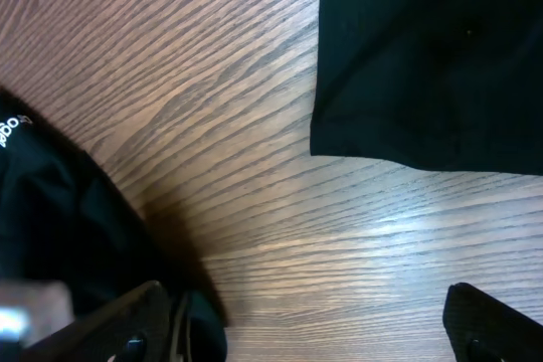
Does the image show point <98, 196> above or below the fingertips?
Above
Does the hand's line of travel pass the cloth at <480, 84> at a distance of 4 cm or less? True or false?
False
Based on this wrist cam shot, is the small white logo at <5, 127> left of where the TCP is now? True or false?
True
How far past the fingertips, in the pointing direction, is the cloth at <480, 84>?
2.9 in
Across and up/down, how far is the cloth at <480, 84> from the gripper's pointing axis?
Right 2.9 in, up 2.0 in
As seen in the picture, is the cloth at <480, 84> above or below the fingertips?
Above
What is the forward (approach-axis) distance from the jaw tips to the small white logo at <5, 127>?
5.7 in
